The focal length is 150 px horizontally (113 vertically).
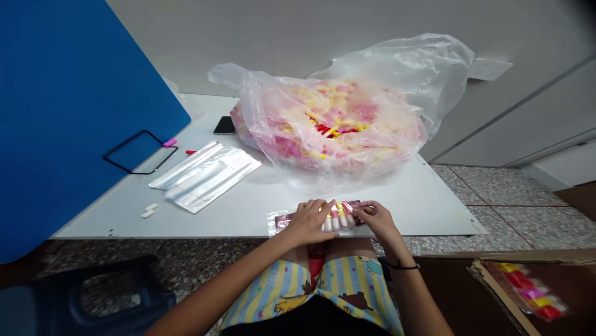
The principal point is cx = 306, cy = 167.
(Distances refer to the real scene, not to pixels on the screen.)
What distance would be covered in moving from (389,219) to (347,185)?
143 mm

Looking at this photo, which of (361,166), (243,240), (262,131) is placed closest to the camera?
(262,131)

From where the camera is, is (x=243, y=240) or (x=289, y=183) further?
(x=243, y=240)

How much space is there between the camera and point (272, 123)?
14.34 inches

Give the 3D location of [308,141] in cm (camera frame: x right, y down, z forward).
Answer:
(0.4, -9.2, 38.5)

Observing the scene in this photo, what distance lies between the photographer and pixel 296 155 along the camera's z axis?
0.42 meters

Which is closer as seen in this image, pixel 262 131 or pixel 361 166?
pixel 262 131

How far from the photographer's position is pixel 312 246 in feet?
3.00

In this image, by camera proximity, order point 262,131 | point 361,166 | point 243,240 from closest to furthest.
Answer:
point 262,131, point 361,166, point 243,240

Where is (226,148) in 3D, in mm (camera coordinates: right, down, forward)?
(-268, -84, 489)

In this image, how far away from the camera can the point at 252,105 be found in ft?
1.10

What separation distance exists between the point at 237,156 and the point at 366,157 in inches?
15.01

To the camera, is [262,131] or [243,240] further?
[243,240]

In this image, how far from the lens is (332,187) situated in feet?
1.31

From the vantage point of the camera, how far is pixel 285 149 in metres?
0.39

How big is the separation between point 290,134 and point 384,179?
1.049 feet

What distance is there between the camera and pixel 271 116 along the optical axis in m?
0.37

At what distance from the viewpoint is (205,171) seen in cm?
40.0

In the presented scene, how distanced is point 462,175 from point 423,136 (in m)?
1.94

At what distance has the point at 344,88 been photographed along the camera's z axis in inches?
23.67

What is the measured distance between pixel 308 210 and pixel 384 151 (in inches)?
11.47

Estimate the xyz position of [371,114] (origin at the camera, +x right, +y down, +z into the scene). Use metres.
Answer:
(0.183, -0.201, 0.416)

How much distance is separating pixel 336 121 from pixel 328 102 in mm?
142
